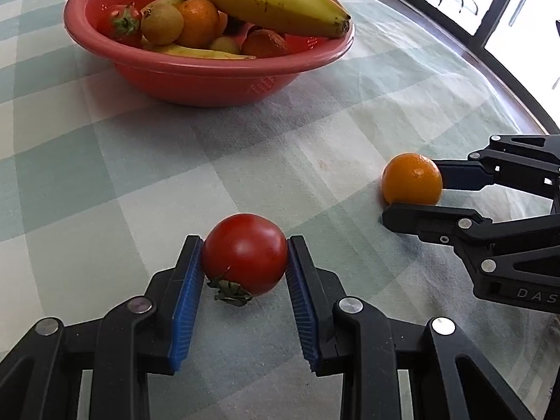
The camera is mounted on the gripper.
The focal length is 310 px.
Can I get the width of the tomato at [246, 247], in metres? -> 0.031 m
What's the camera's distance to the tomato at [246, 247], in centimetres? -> 10.3 cm
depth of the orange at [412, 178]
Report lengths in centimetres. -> 15.3 cm
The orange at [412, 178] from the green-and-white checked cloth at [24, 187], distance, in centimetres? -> 21.1 cm
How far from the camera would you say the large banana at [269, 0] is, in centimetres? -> 16.5 cm
